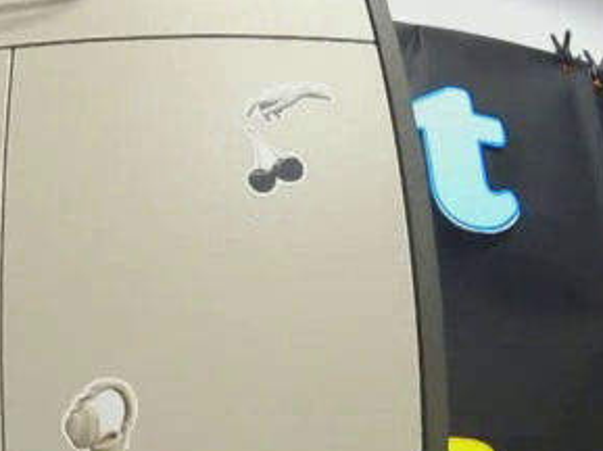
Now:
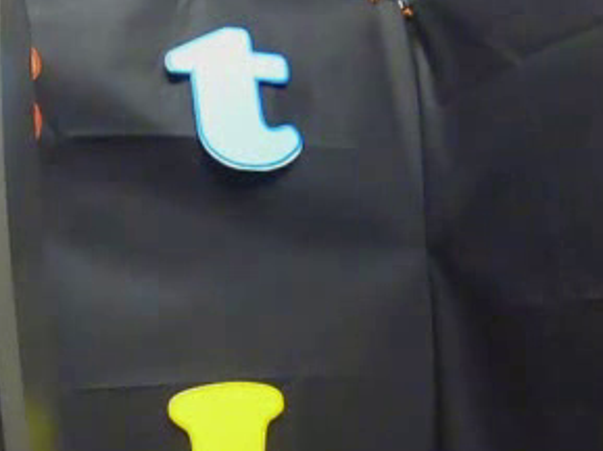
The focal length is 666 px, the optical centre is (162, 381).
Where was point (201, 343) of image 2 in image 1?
hidden
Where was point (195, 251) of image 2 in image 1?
hidden
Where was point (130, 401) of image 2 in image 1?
hidden
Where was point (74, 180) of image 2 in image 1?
hidden
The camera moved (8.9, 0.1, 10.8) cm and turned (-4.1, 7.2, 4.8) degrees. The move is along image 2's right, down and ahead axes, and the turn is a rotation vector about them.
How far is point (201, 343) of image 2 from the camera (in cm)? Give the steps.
Match in image 1: hidden, so can't triangulate
Depth ≈ 83.8 cm
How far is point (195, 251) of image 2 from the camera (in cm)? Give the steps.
Match in image 1: hidden, so can't triangulate
Depth ≈ 83.7 cm
